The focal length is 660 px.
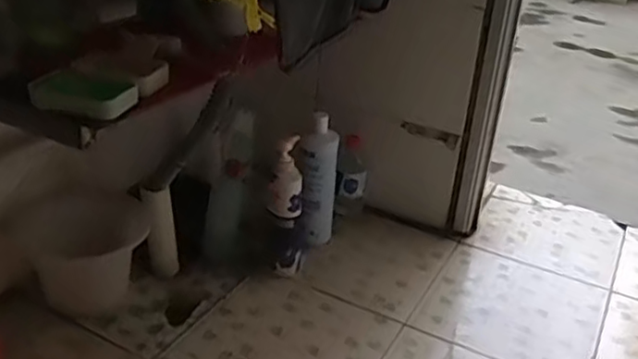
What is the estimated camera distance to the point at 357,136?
4.462ft

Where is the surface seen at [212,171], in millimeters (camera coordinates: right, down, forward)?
(-212, -16, 1301)

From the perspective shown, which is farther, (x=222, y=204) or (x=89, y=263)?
(x=222, y=204)

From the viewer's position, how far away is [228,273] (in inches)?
49.09

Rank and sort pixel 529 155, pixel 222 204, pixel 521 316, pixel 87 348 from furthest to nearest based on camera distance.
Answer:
pixel 529 155, pixel 222 204, pixel 521 316, pixel 87 348

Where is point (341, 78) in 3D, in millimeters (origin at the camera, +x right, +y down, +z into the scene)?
(45, -202, 1307)

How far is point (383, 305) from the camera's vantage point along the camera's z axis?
1.17m

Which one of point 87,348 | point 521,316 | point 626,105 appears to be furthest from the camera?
point 626,105

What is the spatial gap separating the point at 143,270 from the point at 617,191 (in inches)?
54.93

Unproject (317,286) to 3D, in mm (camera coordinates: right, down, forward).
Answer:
(-3, 197, 1209)

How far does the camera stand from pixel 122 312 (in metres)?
1.10

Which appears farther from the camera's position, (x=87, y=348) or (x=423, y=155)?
(x=423, y=155)

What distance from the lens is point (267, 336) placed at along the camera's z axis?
42.66 inches

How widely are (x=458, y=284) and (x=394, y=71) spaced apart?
1.397ft

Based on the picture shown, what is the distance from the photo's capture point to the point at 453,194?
1370 millimetres

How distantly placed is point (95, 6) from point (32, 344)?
551mm

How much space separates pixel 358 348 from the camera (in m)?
1.07

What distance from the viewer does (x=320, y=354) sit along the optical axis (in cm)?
105.7

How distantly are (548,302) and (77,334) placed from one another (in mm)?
822

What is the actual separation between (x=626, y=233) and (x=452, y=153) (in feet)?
1.43

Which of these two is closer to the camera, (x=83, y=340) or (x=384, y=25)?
(x=83, y=340)

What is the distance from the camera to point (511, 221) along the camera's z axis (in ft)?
4.69

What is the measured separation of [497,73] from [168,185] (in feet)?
2.17
